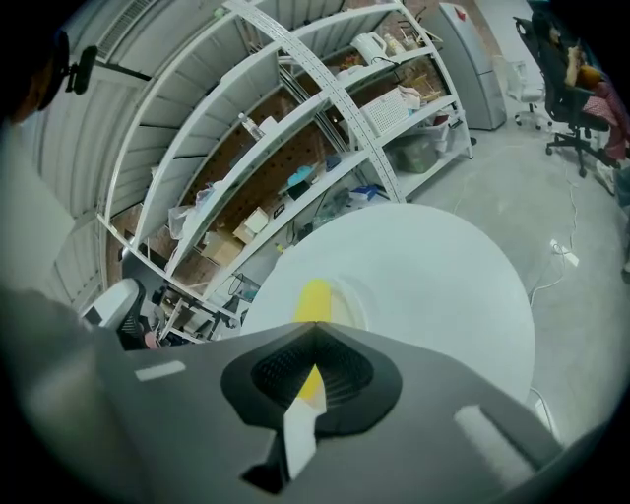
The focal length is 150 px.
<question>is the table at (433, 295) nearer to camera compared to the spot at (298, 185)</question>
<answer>yes</answer>
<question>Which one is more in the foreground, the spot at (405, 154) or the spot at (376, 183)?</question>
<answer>spot at (405, 154)</answer>
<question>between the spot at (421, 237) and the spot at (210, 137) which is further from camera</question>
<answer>spot at (210, 137)</answer>
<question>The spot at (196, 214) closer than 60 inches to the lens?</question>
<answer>yes</answer>
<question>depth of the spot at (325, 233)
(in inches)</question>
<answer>13.8</answer>
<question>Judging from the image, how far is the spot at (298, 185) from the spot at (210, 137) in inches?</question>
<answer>33.6</answer>
